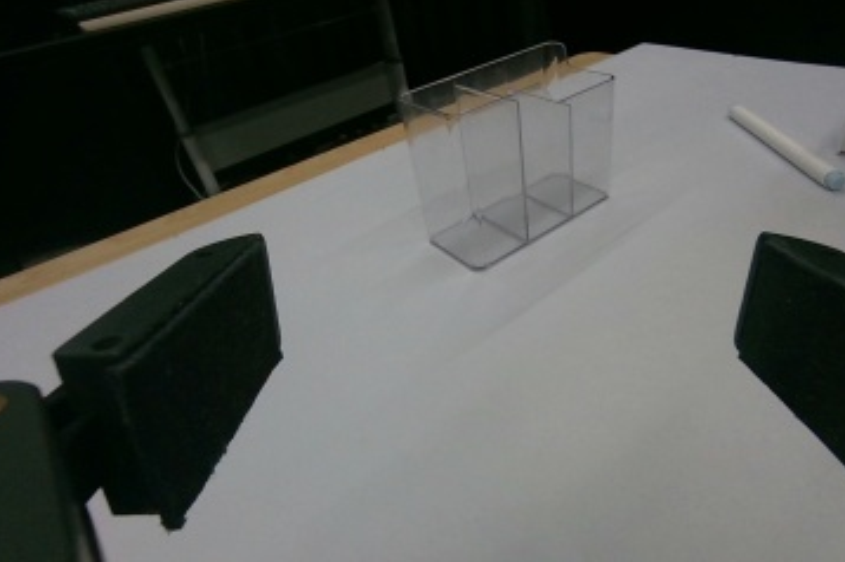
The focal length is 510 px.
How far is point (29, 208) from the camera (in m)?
1.56
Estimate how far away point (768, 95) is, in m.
0.49
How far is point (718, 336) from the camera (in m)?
0.25
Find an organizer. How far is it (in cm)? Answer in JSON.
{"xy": [508, 149], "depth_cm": 29.4}
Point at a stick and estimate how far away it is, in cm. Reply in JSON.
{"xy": [784, 149], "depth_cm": 37.7}
